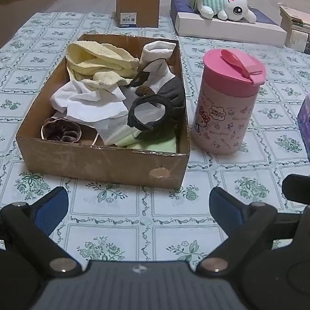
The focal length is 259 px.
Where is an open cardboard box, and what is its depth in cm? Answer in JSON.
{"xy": [104, 158], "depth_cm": 30.1}
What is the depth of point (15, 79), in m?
0.51
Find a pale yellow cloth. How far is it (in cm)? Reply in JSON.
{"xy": [97, 61], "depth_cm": 45.8}
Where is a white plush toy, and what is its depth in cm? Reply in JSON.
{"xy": [226, 0], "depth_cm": 66.7}
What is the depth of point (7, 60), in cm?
56.4
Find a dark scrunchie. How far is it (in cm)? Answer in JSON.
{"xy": [61, 130], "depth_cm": 36.5}
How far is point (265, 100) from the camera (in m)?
0.50
